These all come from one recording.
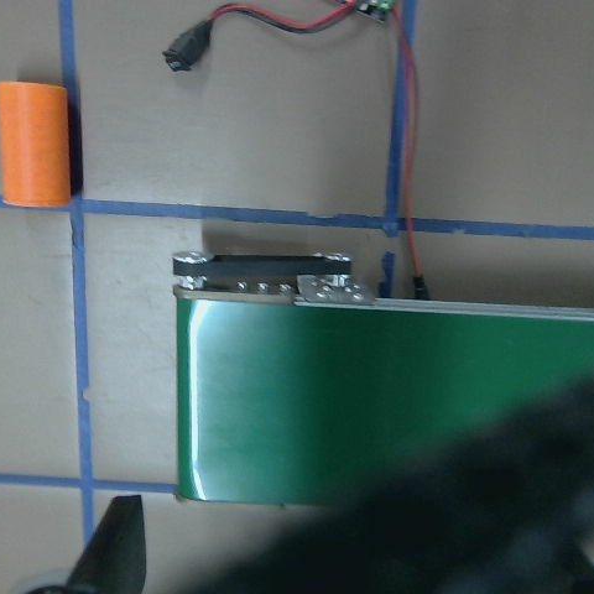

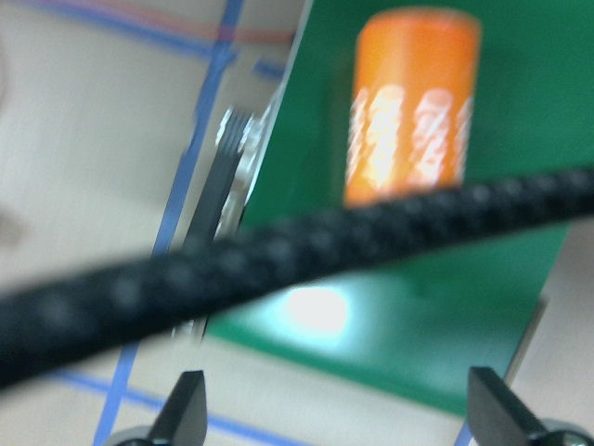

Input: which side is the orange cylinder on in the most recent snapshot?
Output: Right.
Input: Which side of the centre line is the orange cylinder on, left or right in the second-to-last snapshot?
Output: Left.
